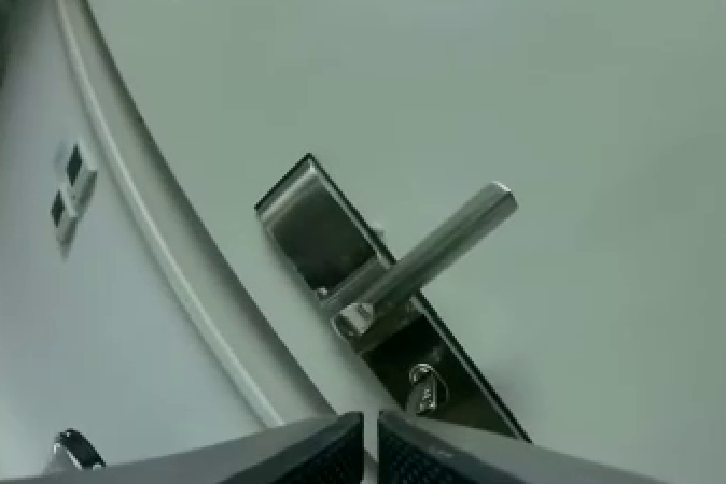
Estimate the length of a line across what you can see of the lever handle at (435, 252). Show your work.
Actual size ≈ 13.1 cm
Endpoints: (339, 333), (509, 190)
Apparent size = √((509 - 339)² + (333 - 190)²) = 222 px
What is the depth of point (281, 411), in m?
0.333
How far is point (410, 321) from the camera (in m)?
0.242
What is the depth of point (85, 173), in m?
0.422
